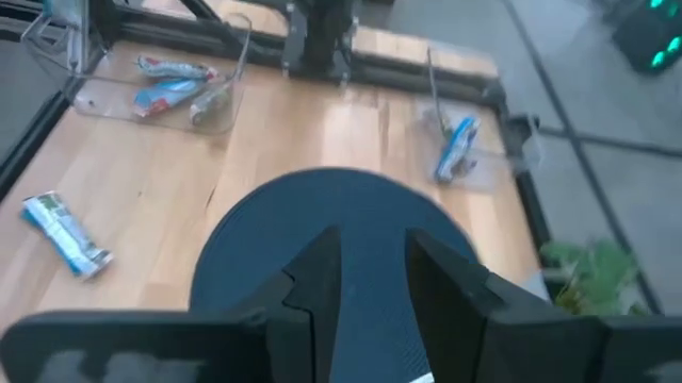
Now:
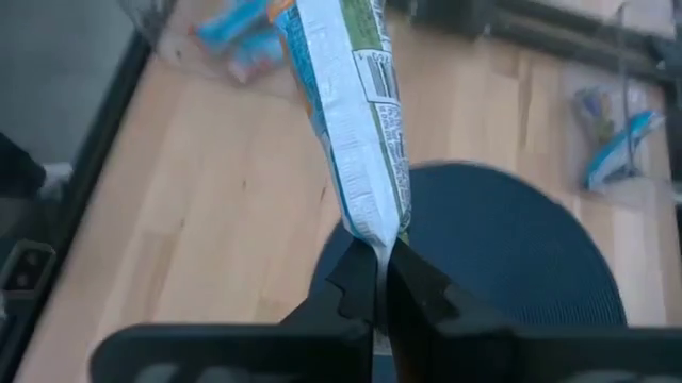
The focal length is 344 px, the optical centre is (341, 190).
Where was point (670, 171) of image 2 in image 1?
[508, 164]
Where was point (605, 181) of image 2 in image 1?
[453, 170]
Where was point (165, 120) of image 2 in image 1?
[74, 151]
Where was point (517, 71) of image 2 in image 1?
[376, 104]
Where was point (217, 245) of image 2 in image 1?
[111, 242]
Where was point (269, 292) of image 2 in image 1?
[156, 278]
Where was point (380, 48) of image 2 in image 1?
moved
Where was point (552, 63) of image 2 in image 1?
[404, 97]
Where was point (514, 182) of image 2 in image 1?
[379, 179]
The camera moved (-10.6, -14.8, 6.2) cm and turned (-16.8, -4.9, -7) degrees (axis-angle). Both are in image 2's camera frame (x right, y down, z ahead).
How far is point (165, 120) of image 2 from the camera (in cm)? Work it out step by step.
Same point in image 1: (74, 151)
Lens distortion: small
Without the rotation = (74, 151) rotated by (16.8, 4.9, 7) degrees = (110, 15)
Disparity in y = 15 - 120 = -105 px
Pixels from centre = 15 - 190 = -175 px
Depth = (focal length * move down - pixels from centre * move ahead) / disparity = (344 * (-14.8) - (-175) * 6.2) / (-105) = (-5091.2 - (-1085)) / (-105) = -4006.2 / (-105) = 38.2 cm
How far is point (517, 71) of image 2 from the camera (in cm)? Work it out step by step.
Same point in image 1: (376, 104)
Lens distortion: small
Without the rotation = (376, 104) rotated by (16.8, 4.9, 7) degrees = (431, -10)
Disparity in x = 431 - 517 = -86 px
Pixels from centre = 431 - 341 = 90 px
Depth = (focal length * move right - pixels from centre * move ahead) / disparity = (344 * (-10.6) - 90 * 6.2) / (-86) = (-3646.4 - 558) / (-86) = -4204.4 / (-86) = 48.9 cm
